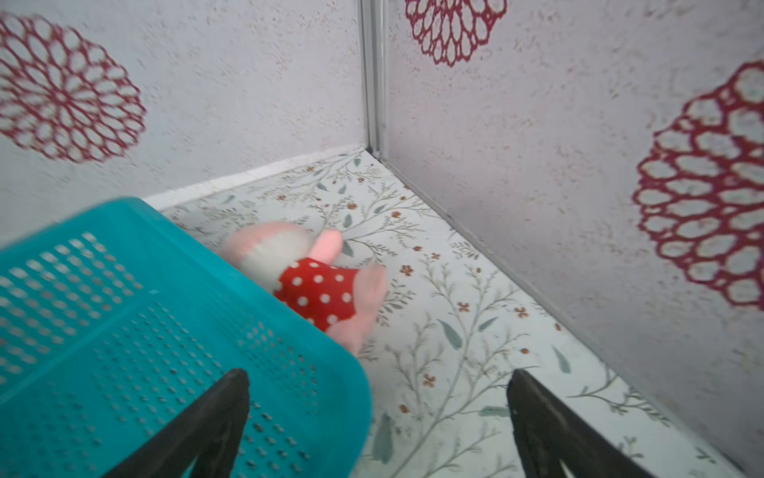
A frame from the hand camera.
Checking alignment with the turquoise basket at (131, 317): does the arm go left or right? left
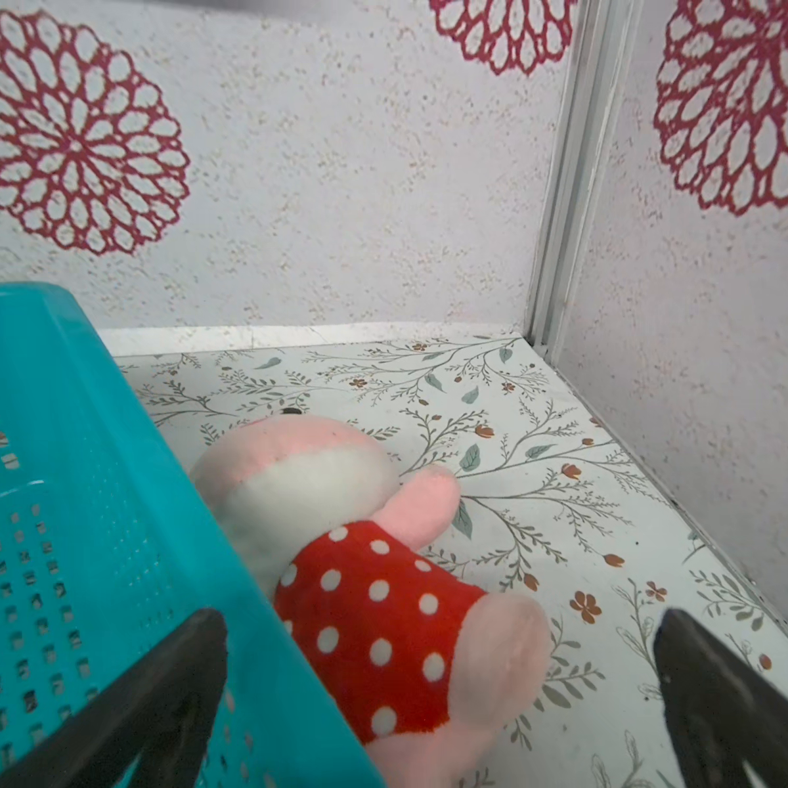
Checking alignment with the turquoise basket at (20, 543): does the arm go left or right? left
